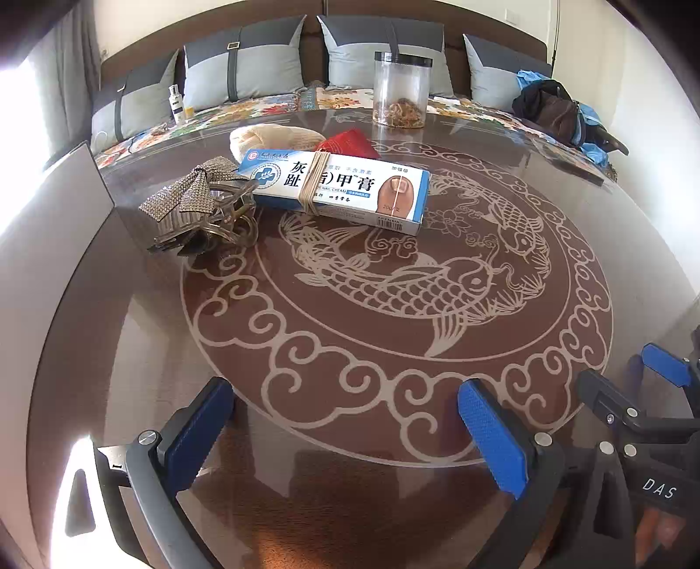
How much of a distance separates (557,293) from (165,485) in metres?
0.229

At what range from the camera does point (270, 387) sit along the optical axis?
0.115 metres

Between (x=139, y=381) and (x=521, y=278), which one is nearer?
(x=139, y=381)

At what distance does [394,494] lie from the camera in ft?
0.282

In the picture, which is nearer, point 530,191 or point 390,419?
point 390,419

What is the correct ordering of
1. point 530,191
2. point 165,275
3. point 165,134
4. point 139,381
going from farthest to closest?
point 165,134
point 530,191
point 165,275
point 139,381

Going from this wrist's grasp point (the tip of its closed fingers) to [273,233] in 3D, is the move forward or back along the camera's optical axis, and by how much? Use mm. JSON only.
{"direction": "forward", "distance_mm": 48}

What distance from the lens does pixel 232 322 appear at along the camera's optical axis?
0.443ft

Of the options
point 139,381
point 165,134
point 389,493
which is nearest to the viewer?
point 389,493

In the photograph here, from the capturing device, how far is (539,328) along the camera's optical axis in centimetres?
13.3

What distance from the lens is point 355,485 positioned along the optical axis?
3.50 inches

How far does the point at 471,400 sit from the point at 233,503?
11.0 cm

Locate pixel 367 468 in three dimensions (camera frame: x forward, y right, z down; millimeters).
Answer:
(94, 8, 72)

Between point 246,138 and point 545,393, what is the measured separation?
11.46 inches

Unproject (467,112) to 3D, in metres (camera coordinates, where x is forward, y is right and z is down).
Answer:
(0.726, 0.423, -0.638)

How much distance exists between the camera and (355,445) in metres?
0.100

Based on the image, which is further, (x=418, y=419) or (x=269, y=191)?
(x=269, y=191)

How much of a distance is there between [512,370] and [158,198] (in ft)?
0.771

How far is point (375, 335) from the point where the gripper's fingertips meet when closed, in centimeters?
2.0

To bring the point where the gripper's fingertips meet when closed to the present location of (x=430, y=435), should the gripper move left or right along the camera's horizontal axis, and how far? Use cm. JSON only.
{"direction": "right", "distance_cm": 3.6}

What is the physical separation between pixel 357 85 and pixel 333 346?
3.660 feet

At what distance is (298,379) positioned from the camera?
11.8cm

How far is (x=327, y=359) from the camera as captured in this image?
0.407 ft

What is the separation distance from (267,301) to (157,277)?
0.305 feet

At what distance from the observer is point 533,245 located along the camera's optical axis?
17.8 cm

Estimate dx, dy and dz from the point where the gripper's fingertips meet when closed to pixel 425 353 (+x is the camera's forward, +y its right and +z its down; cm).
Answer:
(-0.5, 3.8, -0.5)

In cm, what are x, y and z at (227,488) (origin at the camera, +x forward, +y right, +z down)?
(8.5, -5.2, 8.4)
